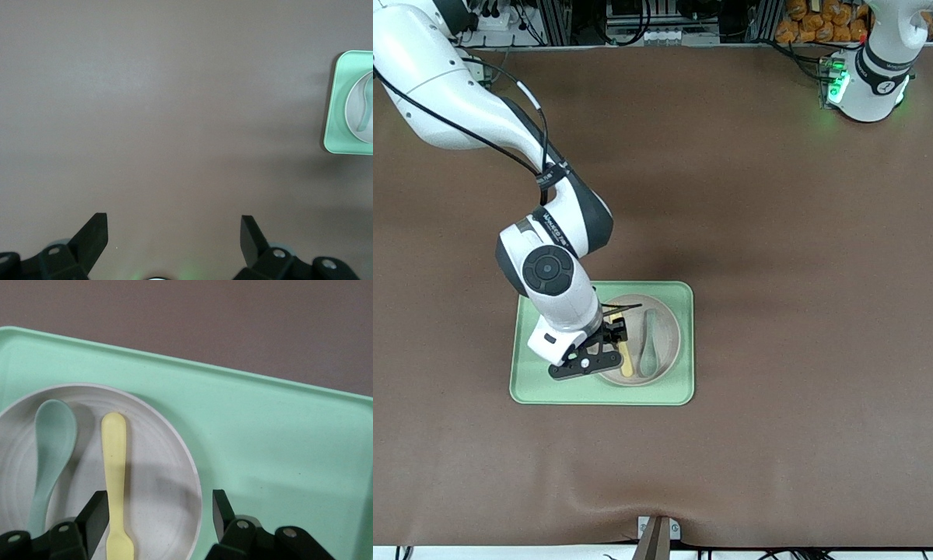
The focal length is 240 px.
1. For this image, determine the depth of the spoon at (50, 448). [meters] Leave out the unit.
0.210
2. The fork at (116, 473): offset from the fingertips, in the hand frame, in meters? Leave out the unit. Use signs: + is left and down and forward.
(0.041, -0.001, 0.045)
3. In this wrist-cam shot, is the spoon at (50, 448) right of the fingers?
No
